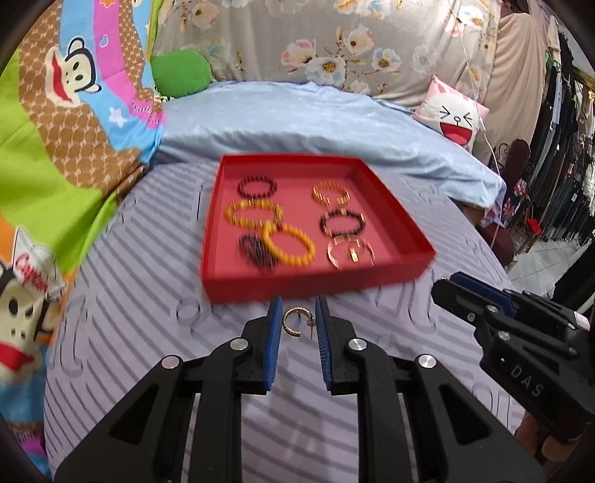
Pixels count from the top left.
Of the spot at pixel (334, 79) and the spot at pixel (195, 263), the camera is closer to the spot at pixel (195, 263).
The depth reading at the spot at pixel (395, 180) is 44.8 cm.
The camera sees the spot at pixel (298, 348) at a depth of 18.8 cm.
